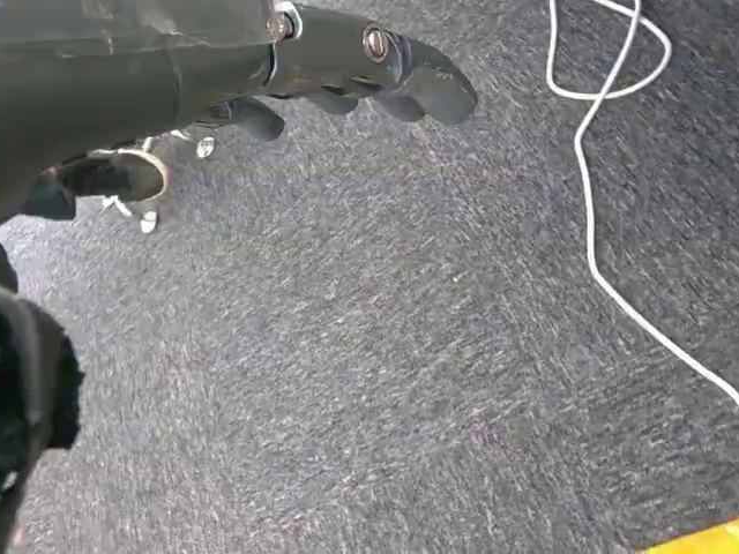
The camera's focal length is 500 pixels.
### Tell me how far it is between the spot at pixel (312, 132) and the spot at pixel (547, 357). Report lengths in centimetres.
55.2

### Compute the depth of the spot at pixel (269, 349) in camera coordinates. Report lengths in centimetres.
78.9

### The spot at pixel (201, 351) — depth in centimetres?
86.9

### Which is closer to the camera if you compare the spot at pixel (622, 384) and the spot at pixel (570, 22)?
spot at pixel (622, 384)

